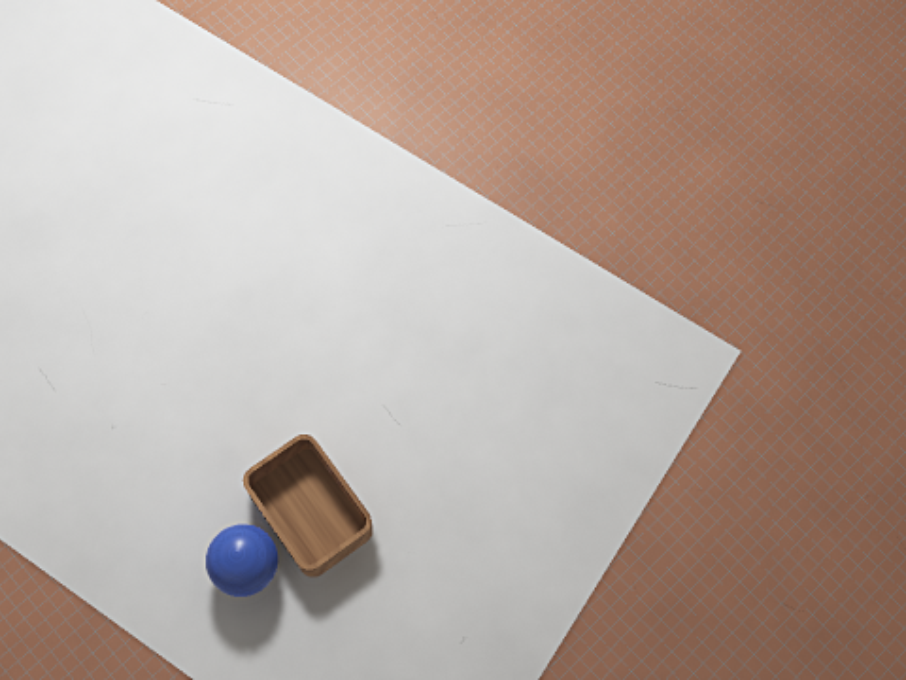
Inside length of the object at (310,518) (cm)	6.9
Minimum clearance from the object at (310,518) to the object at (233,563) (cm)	0.4
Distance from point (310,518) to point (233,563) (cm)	6.6
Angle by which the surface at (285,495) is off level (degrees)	0
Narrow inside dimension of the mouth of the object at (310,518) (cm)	4.6
